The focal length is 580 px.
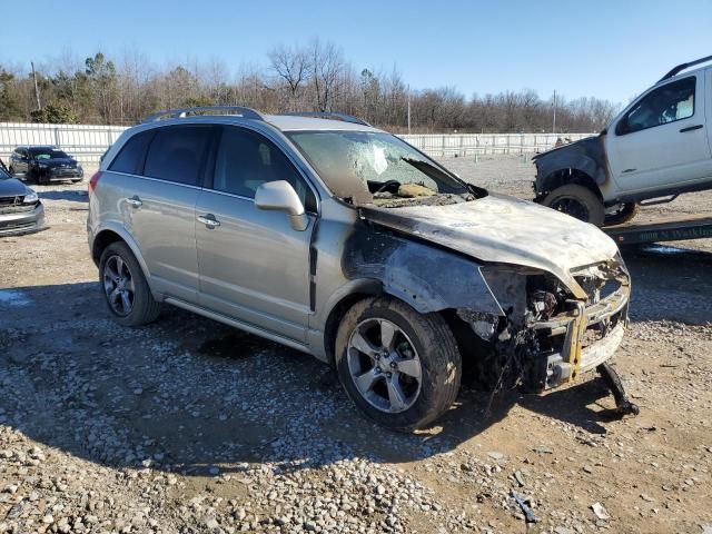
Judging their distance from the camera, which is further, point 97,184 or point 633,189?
point 633,189

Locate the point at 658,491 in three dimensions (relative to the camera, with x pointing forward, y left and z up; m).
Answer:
(3.08, -1.60, -1.18)

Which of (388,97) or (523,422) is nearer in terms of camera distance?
(523,422)

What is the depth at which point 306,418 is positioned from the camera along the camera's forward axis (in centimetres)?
378

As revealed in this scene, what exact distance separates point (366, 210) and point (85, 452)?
7.26ft

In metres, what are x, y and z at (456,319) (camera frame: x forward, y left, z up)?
(3.43, -0.59, -0.31)

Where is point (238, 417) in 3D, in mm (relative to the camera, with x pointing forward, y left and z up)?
(3807, 767, -986)

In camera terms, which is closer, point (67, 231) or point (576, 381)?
point (576, 381)

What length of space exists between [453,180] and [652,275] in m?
4.14

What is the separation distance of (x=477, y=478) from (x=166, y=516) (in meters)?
1.62

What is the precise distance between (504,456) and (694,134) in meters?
5.93

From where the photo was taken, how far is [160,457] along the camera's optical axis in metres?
3.34

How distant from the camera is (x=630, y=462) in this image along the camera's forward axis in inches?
132

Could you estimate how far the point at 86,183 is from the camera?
73.4 ft

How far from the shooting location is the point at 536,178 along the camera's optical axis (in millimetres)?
9109

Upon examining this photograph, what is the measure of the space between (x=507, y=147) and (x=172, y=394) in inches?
1918

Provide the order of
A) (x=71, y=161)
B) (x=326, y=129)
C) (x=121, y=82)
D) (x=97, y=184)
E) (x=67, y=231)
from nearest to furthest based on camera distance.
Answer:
1. (x=326, y=129)
2. (x=97, y=184)
3. (x=67, y=231)
4. (x=71, y=161)
5. (x=121, y=82)

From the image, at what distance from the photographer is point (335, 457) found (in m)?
3.34

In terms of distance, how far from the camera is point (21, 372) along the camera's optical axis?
449 cm

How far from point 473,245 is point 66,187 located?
21.0 metres

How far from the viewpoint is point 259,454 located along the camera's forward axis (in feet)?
11.1

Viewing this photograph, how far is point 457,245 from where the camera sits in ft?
11.1

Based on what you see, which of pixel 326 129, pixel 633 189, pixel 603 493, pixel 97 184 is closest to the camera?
pixel 603 493
